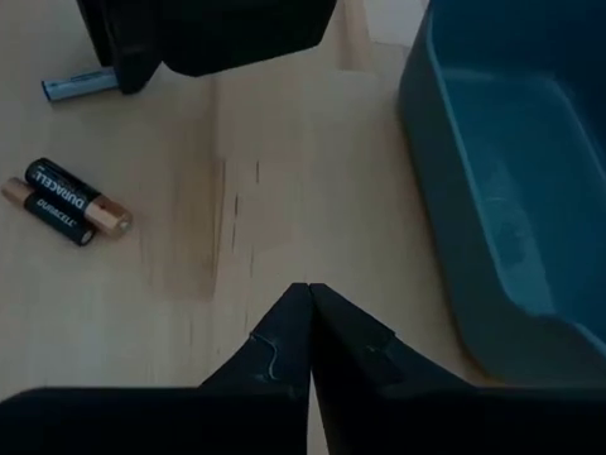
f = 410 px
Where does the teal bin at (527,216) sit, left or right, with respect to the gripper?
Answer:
In this image, the teal bin at (527,216) sits on the gripper's right.
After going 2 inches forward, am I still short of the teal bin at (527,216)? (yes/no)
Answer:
Yes.
